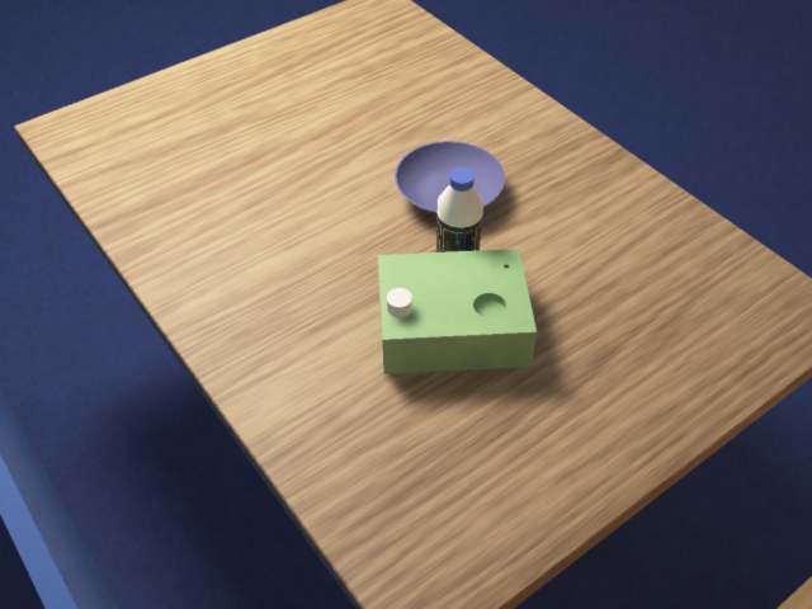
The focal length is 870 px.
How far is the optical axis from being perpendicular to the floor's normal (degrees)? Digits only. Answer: 49
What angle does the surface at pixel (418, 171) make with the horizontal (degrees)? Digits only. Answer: 35
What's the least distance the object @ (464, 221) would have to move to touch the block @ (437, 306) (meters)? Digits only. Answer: 0.018
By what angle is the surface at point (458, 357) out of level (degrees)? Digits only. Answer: 90
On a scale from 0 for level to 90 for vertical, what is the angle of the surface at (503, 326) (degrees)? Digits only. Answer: 1
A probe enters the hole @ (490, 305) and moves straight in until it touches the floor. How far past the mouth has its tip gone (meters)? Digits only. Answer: 0.013
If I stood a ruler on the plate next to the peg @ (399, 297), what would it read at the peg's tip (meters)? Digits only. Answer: 0.019
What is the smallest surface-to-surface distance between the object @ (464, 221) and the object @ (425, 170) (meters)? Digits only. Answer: 0.030
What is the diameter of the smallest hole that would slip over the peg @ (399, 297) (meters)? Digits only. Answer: 0.030
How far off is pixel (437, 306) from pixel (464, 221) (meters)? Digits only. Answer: 0.122
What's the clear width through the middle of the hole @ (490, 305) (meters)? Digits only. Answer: 0.040
